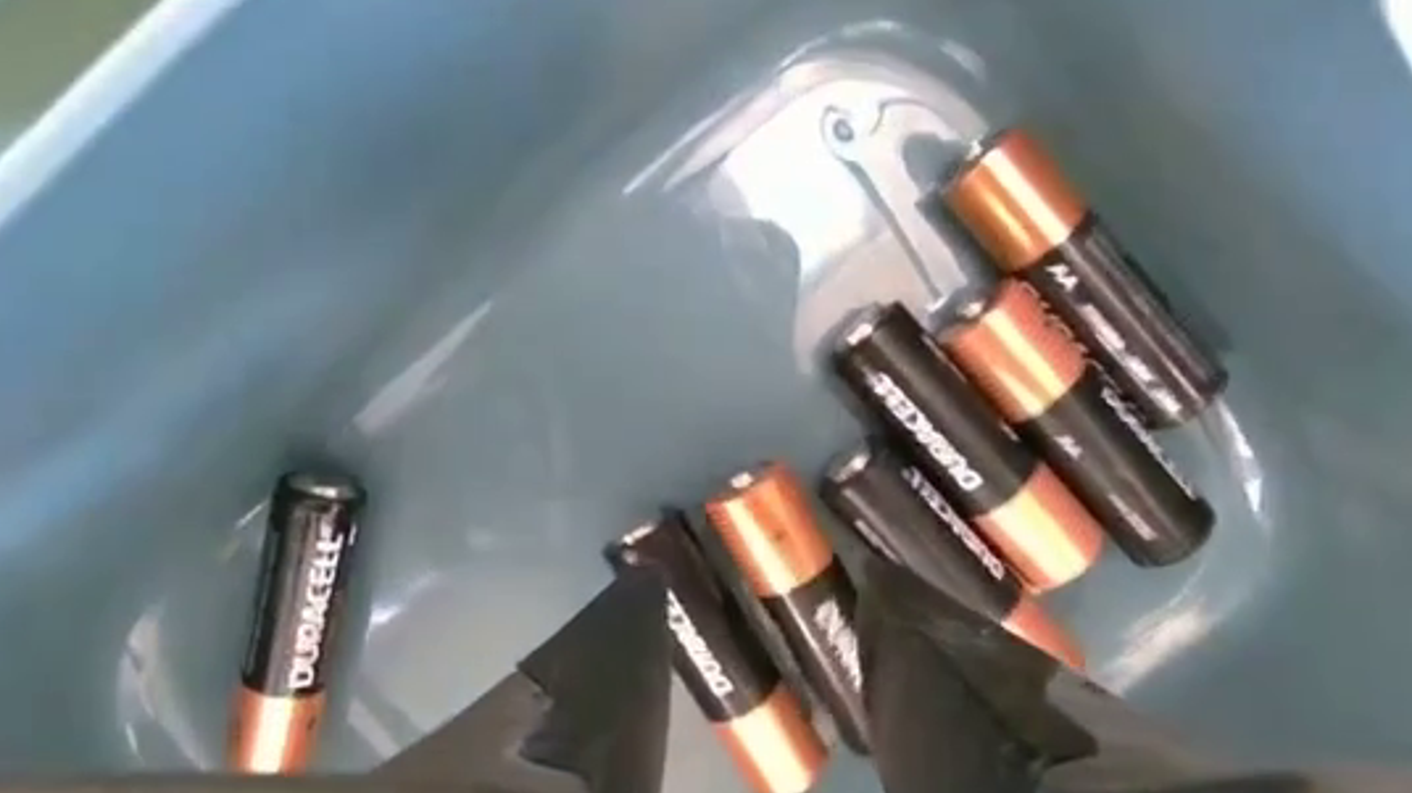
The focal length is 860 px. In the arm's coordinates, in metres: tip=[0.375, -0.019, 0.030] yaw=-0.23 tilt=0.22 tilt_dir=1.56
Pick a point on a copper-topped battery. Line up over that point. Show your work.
Copper-topped battery: pixel (760, 515)
Spot straight below the gripper: (753, 575)
Error right in the picture ≈ 0.001 m
Error up in the picture ≈ 0.009 m
Picture right, in the arm's axes = (cos(yaw), sin(yaw)) = (cos(-0.23), sin(-0.23)) = (0.974, -0.228)
Picture up, in the arm's axes = (-sin(yaw), cos(yaw)) = (0.228, 0.974)
Move = error right × picture right + error up × picture up = 0.001 × (0.974, -0.228) + 0.009 × (0.228, 0.974) = (0.003, 0.009) m
New position = tip + move = (0.375, -0.019) + (0.003, 0.009) = (0.378, -0.010) m
Distance to move = √(0.003² + 0.009²) = 0.009 m
Already lined up (within 0.02 m)? 0.009 < 0.02, so yes
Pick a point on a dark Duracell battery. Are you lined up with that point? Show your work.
Dark Duracell battery: pixel (1012, 198)
Spot straight below the gripper: (753, 575)
Error right in the picture ≈ 0.034 m
Error up in the picture ≈ 0.052 m
Picture right, in the arm's axes = (cos(yaw), sin(yaw)) = (cos(-0.23), sin(-0.23)) = (0.974, -0.228)
Picture up, in the arm's axes = (-sin(yaw), cos(yaw)) = (0.228, 0.974)
Move = error right × picture right + error up × picture up = 0.034 × (0.974, -0.228) + 0.052 × (0.228, 0.974) = (0.045, 0.043) m
New position = tip + move = (0.375, -0.019) + (0.045, 0.043) = (0.420, 0.024) m
Distance to move = √(0.045² + 0.043²) = 0.062 m
Lined up (within 0.02 m)? 0.062 ≥ 0.02, so no
